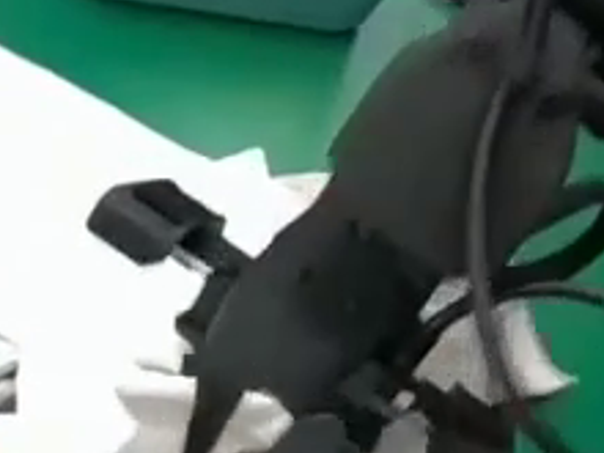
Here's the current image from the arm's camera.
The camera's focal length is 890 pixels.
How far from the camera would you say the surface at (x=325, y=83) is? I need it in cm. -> ~67.0 centimetres.
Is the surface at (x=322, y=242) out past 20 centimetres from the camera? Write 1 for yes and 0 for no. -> 1
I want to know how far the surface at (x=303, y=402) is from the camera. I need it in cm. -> ~28.6 centimetres.
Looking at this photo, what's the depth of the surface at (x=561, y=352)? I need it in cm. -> ~59.0 centimetres.
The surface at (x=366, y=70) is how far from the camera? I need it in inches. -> ~27.5 inches.
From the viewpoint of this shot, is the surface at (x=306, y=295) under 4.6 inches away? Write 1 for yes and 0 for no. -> 0
